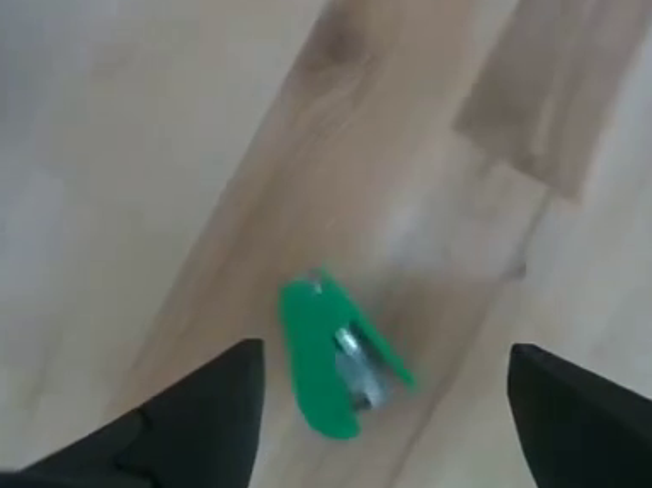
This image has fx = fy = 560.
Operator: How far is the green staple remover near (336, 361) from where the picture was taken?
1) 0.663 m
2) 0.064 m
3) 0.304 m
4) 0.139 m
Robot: 4
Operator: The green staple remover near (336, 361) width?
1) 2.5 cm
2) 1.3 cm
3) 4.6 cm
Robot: 1
